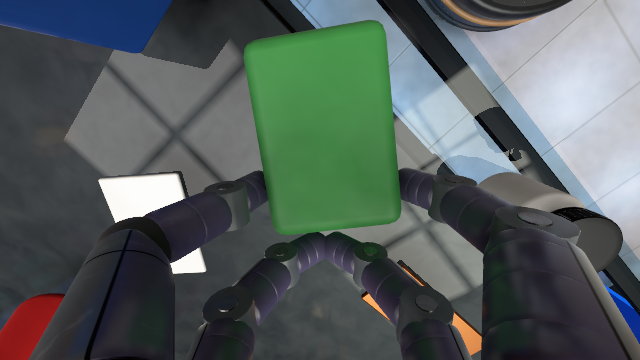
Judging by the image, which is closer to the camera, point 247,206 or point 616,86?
point 247,206

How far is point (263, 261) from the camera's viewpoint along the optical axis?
131mm

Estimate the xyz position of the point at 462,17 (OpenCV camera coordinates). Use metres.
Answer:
(0.476, -0.542, 0.798)

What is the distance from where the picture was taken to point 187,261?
11.46 inches

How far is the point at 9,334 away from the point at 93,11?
1.263 feet

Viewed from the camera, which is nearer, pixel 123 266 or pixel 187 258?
pixel 123 266

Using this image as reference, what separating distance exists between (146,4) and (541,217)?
274mm

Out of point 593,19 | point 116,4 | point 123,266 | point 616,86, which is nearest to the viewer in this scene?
point 123,266

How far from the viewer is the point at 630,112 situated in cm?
103.9

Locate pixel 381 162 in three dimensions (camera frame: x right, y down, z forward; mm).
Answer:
(30, -8, 115)

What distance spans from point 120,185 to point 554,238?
0.342m

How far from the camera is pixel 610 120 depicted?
1052mm

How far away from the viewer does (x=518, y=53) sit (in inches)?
38.46

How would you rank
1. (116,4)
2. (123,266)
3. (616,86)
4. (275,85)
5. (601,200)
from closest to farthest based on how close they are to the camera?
(123,266)
(275,85)
(116,4)
(616,86)
(601,200)

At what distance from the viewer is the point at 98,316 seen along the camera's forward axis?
0.045 metres

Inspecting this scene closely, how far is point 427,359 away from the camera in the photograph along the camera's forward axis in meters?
0.080

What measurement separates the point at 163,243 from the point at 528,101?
1.399 m

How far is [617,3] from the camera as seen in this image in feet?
2.990

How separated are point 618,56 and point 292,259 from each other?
1.581m

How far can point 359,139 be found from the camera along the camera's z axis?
0.373 feet

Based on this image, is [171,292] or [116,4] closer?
[171,292]

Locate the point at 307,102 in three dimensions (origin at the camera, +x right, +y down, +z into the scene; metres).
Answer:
(-0.006, -0.036, 0.112)

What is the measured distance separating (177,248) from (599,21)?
1.559 metres
